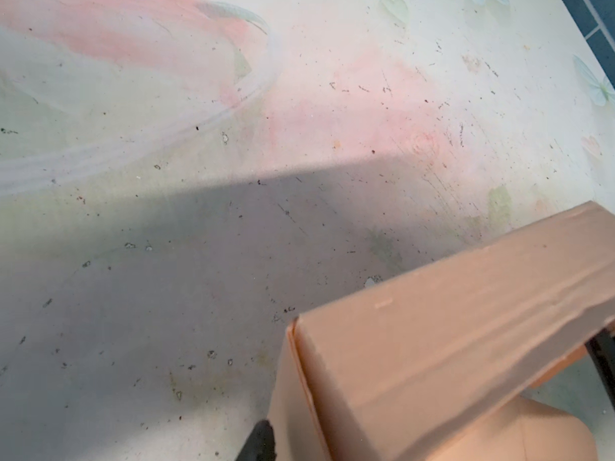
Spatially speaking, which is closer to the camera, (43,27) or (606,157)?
(43,27)

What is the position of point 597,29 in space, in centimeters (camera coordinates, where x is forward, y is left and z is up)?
(56.4, -50.8, 32.9)

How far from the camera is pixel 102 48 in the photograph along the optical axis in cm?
22.0

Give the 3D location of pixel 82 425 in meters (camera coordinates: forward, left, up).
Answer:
(0.158, 0.099, -0.081)

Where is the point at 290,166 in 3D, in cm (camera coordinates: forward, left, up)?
(24.1, 1.1, 4.2)

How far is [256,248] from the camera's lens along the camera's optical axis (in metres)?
0.213

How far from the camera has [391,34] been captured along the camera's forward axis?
0.337 meters

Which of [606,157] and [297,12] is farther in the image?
[606,157]

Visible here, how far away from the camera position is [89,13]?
0.738 feet

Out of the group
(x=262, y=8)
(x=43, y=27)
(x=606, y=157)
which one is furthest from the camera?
(x=606, y=157)

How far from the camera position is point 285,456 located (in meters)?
0.100

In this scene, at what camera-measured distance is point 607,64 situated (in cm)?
56.1

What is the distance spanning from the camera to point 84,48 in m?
0.216

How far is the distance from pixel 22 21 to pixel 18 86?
4.3 cm

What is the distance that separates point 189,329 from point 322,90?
0.643ft

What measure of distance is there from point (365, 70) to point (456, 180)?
12.5cm

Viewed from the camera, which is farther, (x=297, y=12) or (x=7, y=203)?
(x=297, y=12)

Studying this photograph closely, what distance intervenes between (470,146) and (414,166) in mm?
83

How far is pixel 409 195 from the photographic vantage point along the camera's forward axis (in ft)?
0.900

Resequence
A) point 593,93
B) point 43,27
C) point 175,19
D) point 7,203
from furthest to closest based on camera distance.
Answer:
1. point 593,93
2. point 175,19
3. point 43,27
4. point 7,203

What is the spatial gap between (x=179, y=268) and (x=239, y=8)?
0.202 m

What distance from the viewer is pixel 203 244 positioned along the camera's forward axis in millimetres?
202

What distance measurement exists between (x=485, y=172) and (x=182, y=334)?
29.5cm
